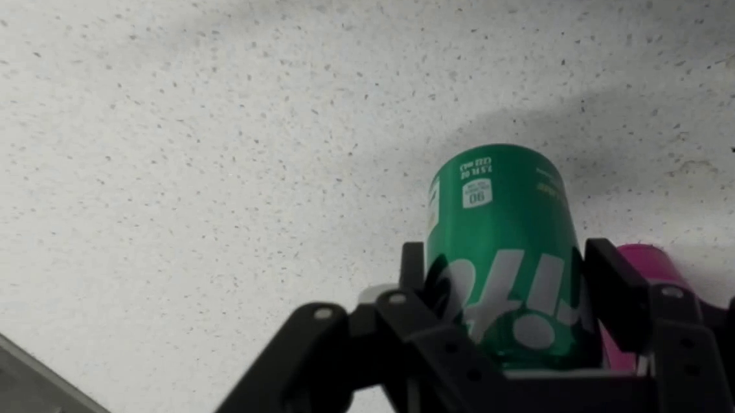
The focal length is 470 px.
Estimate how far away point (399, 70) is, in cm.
23.5
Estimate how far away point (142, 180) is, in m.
0.287
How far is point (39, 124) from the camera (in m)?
0.264
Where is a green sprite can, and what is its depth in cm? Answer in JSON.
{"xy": [504, 215], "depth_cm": 15.9}
